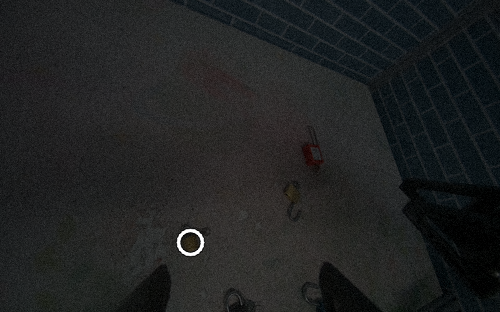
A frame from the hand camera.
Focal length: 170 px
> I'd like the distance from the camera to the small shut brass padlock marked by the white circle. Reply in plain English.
From where the picture was taken, the small shut brass padlock marked by the white circle is about 10.3in away.
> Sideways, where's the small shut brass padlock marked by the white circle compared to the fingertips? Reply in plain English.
Compared with the fingertips, the small shut brass padlock marked by the white circle sits off to the side by 3.0in left.
